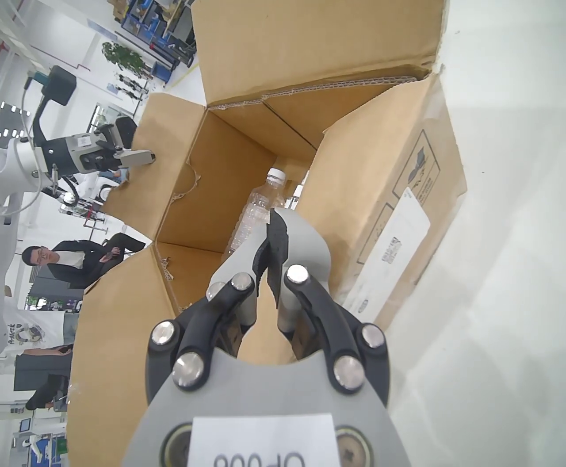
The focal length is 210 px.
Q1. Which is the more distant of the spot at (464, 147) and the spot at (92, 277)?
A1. The spot at (92, 277)

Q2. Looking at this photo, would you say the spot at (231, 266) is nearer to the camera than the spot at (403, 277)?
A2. Yep

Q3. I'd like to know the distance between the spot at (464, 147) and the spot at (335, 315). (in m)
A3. 0.237 m

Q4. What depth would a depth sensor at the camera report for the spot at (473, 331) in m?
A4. 0.160 m

